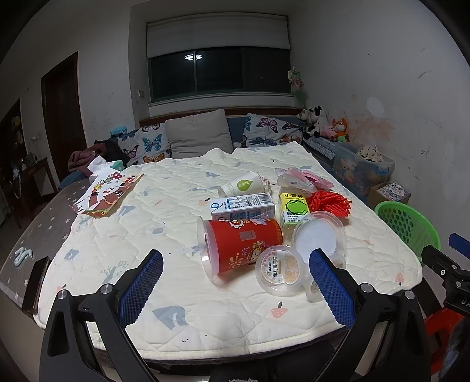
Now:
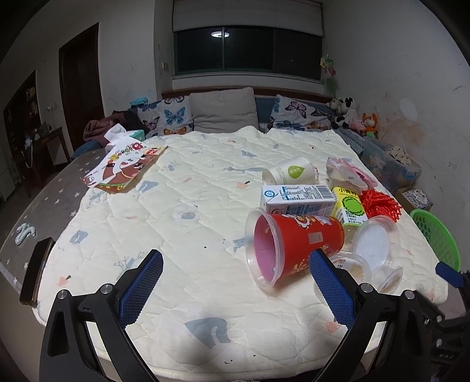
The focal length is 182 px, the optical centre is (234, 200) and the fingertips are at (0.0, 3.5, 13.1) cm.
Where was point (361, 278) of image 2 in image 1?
[296, 267]
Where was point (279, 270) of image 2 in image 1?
[217, 265]
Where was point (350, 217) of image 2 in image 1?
[290, 217]
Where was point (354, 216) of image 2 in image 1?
[295, 216]
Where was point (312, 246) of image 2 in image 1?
[244, 242]
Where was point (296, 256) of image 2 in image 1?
[230, 251]
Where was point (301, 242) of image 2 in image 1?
[233, 240]
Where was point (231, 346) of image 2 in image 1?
[187, 327]
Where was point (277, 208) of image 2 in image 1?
[221, 216]
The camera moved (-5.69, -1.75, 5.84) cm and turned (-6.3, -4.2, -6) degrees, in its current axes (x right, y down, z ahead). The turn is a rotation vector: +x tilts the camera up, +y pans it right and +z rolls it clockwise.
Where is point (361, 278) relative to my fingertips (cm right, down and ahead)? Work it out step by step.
In image 1: (296, 267)
Lens distortion: too large to triangulate
Depth ≈ 15.1 cm
Right of the camera ≈ 14.2 cm
Down from the camera ≈ 8.8 cm
Offset = (right, down, depth) - fingertips = (14.2, 8.8, 15.1) - (0.0, 3.5, 13.1) = (14.2, 5.3, 2.0) cm
Between the fingers? no
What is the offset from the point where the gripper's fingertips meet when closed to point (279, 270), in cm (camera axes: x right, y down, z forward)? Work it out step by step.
In image 1: (217, 265)
Lens distortion: too large to triangulate
Depth ≈ 16.4 cm
Right of the camera ≈ 4.5 cm
Down from the camera ≈ 6.9 cm
Offset = (right, down, depth) - fingertips = (4.5, 6.9, 16.4) - (0.0, 3.5, 13.1) = (4.5, 3.4, 3.3) cm
Between the fingers? no
